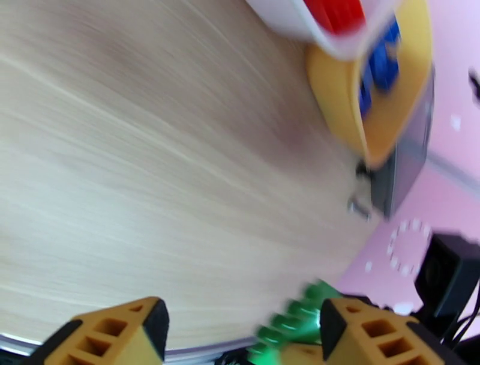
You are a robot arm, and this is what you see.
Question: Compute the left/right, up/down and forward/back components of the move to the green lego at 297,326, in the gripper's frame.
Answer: Right: 2.8 cm; down: 3.8 cm; forward: 1.4 cm

